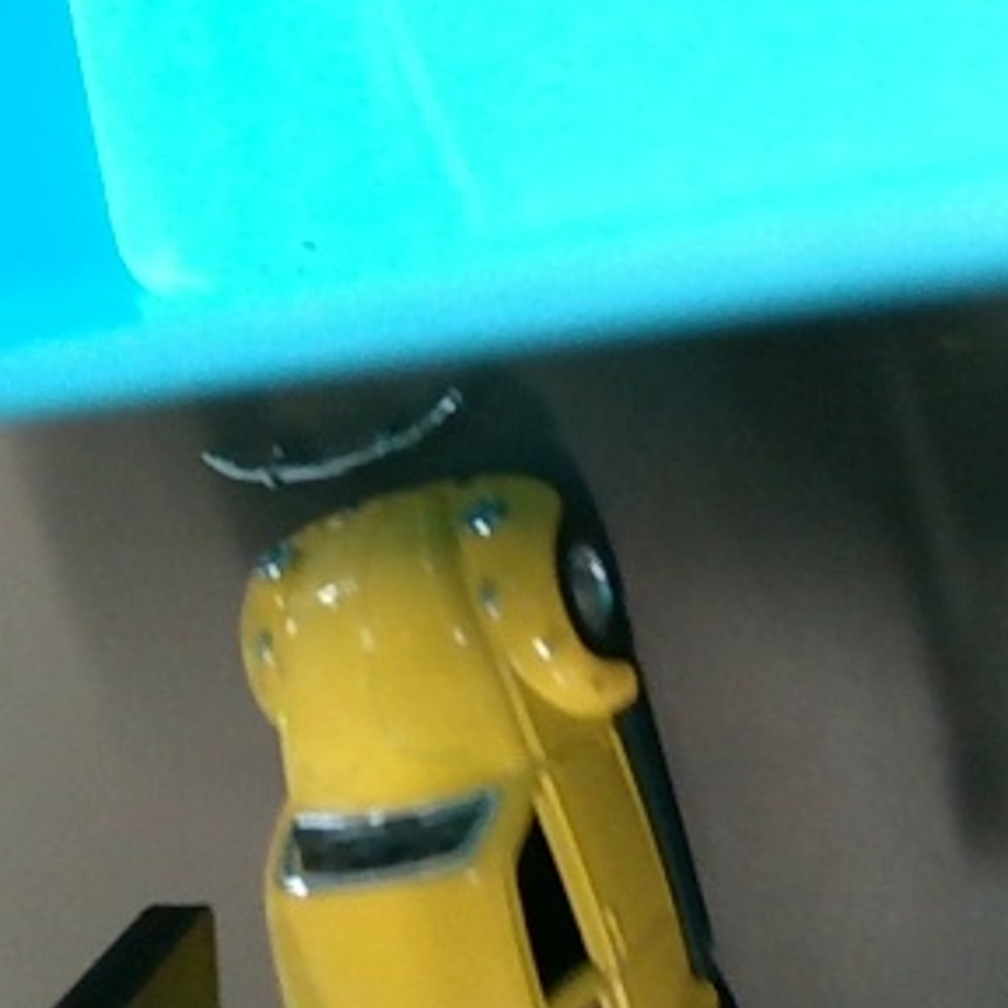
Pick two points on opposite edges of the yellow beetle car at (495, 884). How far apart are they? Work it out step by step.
Physical size ≈ 5.1 cm
Edges: (276, 947), (680, 832)
Size in pixels = √((680 - 276)² + (947 - 832)²) = 420 px
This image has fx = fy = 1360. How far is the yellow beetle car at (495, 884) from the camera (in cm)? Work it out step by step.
Distance = focal length × physical size / size in pixels = 1360 × 5.1 / 420 = 16.5 cm
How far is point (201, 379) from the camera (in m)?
0.191
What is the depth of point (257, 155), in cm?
18.2
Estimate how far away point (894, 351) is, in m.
0.161
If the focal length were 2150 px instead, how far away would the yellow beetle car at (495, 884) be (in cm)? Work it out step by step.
Distance = focal length × physical size / size in pixels = 2150 × 5.1 / 420 = 26.1 cm
